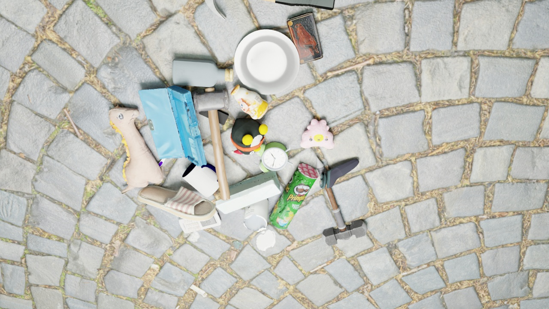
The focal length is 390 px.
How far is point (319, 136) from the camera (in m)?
1.129
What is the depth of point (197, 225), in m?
1.304
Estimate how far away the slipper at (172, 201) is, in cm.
119.9
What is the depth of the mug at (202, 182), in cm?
119.7
